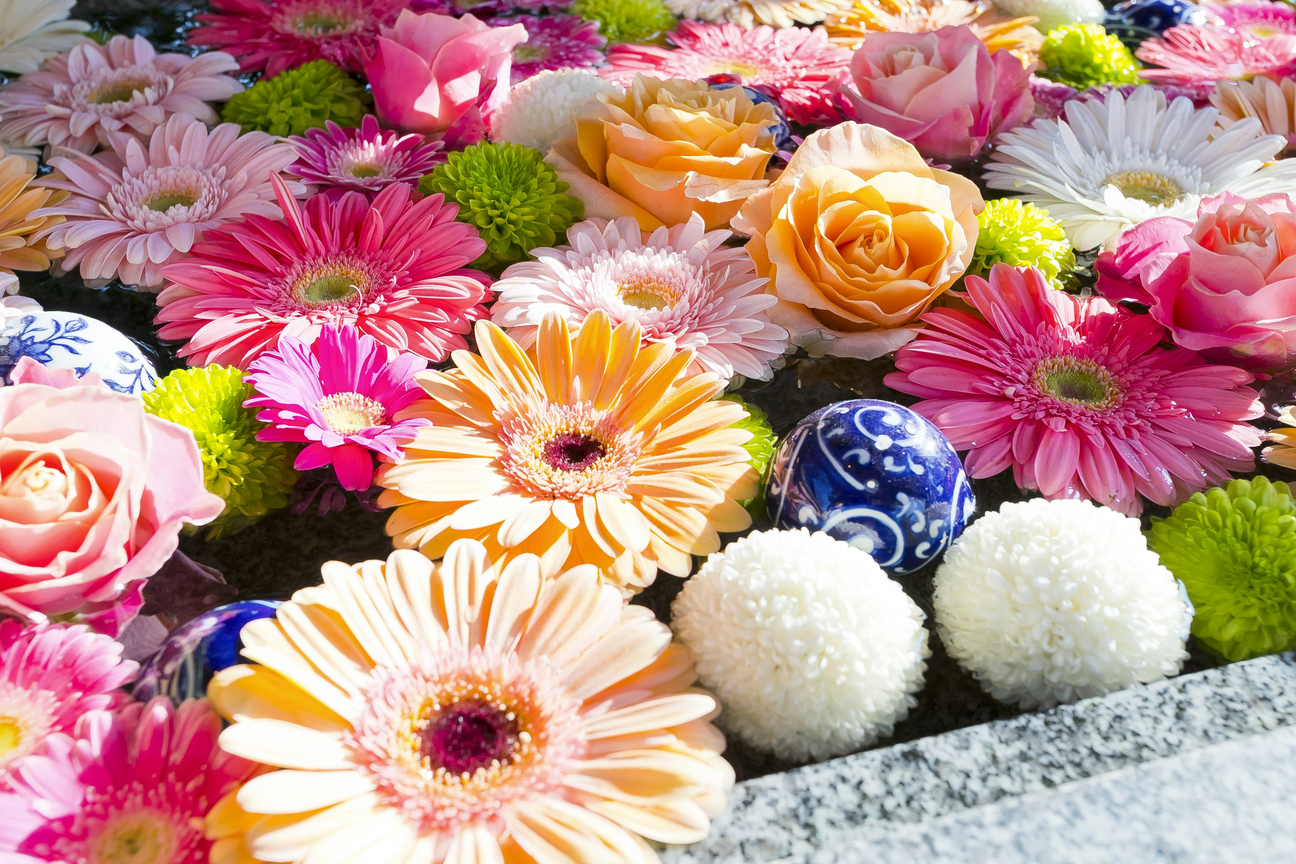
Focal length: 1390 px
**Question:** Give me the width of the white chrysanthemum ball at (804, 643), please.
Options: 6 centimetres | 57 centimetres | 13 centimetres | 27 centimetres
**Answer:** 6 centimetres

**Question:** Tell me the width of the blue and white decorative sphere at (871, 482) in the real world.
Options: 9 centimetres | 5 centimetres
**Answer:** 5 centimetres

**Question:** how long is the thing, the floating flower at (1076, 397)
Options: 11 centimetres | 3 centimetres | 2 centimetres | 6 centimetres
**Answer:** 11 centimetres

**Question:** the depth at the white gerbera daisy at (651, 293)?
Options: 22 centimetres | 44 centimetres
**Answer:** 44 centimetres

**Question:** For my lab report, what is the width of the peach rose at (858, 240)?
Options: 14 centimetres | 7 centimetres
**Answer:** 7 centimetres

